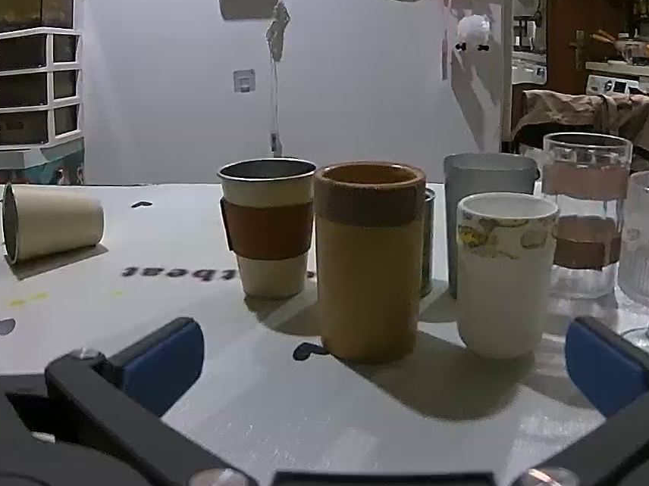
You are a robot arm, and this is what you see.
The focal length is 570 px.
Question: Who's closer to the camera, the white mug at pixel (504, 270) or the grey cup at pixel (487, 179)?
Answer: white mug

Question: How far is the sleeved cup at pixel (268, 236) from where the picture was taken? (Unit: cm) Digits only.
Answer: 42.8

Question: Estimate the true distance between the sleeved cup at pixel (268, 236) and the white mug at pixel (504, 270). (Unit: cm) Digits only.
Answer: 19.0

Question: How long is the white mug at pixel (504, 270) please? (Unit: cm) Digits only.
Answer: 11.0

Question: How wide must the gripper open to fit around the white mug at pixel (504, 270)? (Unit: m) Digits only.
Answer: 0.057

